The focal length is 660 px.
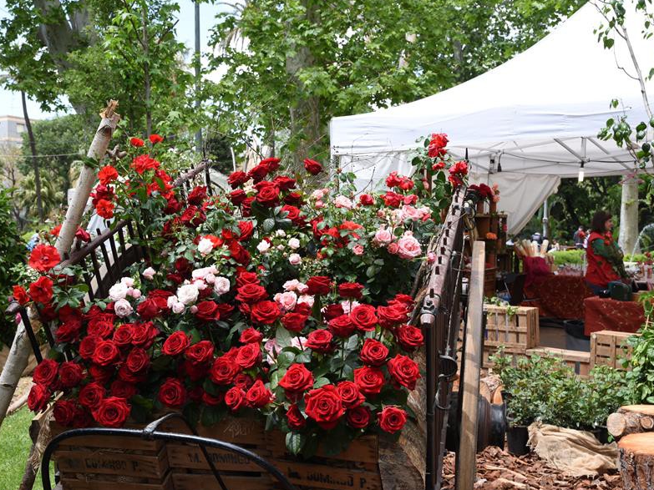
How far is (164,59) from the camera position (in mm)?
7332

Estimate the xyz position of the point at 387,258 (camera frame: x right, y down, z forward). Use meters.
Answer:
(0.24, 0.05, 2.64)

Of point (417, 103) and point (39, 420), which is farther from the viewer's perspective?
point (417, 103)

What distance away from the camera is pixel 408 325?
81.3 inches

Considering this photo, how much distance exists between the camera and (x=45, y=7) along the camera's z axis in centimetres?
1362

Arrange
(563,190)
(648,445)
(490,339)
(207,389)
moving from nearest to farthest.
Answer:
(207,389), (648,445), (490,339), (563,190)

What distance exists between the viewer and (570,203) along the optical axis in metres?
32.4

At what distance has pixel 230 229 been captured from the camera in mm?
2514

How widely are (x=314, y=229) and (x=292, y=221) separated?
17 centimetres

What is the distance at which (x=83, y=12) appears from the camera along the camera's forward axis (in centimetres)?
1393

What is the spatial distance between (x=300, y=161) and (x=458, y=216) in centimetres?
737

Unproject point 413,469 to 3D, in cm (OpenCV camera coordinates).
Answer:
(24, 62, 181)

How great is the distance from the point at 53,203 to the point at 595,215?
33222mm

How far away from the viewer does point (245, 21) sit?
11792 millimetres

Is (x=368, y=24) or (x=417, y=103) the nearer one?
(x=417, y=103)

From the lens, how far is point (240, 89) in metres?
12.0

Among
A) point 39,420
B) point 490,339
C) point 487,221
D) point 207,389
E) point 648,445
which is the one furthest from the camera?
point 487,221

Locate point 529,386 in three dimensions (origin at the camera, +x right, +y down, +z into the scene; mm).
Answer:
(1459, 1019, 4732)

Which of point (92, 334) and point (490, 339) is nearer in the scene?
point (92, 334)

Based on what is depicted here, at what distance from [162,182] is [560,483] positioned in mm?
2947

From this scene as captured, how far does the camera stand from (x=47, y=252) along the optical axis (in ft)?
7.00

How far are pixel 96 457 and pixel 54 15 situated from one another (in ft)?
43.5

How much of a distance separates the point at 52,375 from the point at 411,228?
1.68 m
